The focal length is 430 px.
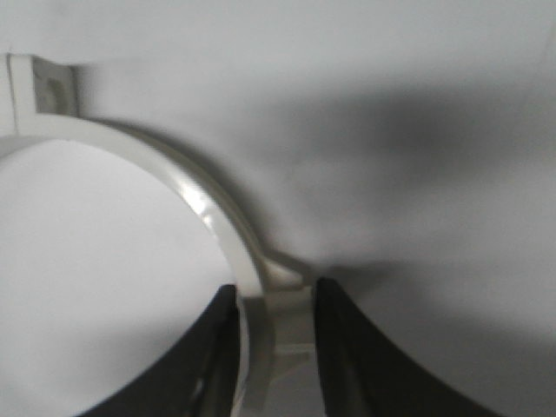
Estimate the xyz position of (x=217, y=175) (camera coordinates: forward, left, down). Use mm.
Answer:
(126, 17, -7)

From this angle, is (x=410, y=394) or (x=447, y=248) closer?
(x=410, y=394)

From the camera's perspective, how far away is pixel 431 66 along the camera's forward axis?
0.394 ft

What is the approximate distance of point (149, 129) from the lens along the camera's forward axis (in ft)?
0.412

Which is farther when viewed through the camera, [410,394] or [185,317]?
[185,317]

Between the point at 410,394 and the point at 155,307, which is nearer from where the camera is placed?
the point at 410,394

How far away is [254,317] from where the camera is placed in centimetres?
11.0

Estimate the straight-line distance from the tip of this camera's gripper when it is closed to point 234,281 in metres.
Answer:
0.021

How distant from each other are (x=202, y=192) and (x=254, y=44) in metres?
0.046

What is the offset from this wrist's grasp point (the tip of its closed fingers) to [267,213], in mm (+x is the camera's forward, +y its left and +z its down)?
(10, 5, -28)

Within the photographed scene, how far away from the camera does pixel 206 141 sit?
125 millimetres

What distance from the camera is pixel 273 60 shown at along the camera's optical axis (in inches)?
4.82

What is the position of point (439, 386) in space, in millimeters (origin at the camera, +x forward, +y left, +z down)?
(68, -26, 29)

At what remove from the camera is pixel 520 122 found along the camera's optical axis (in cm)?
12.0

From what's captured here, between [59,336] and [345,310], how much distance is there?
3.66 inches

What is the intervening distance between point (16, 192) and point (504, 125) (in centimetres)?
14.4

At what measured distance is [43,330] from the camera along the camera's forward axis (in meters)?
0.134

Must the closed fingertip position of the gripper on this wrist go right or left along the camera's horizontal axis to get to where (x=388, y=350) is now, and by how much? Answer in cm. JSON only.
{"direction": "right", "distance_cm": 1.8}

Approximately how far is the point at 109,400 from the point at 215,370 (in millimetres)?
19

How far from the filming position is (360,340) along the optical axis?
0.271 feet

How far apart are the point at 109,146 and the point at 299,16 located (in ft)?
0.207

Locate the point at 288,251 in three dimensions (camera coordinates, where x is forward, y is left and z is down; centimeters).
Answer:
(12.7, -0.4, 1.6)

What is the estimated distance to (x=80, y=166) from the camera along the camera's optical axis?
12.9cm

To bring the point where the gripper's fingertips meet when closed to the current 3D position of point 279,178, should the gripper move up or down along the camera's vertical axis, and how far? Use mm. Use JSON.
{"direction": "up", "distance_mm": 38}

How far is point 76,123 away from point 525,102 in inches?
4.71
